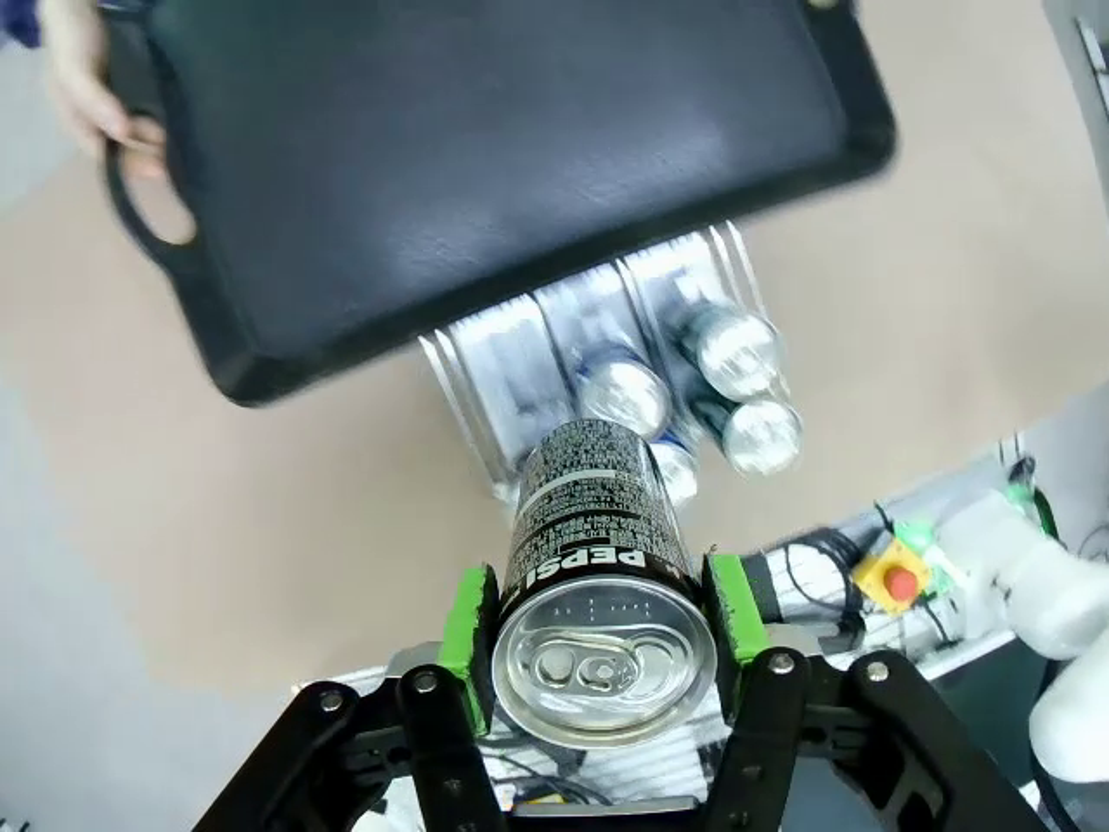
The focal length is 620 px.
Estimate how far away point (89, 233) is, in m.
0.452
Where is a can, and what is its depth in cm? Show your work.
Location: (733, 345)
Opposite edges: (705, 377), (763, 319)
Span in pixels = sqrt((763 - 705)^2 + (377 - 319)^2) = 82 px
True span: about 5.0 cm
Depth = focal length * true span / span in pixels = 620 * 5.0 / 82 = 37.8 cm
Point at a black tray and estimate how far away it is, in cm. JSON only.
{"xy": [551, 137], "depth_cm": 41.5}
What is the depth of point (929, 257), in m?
0.480
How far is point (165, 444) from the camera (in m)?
0.516
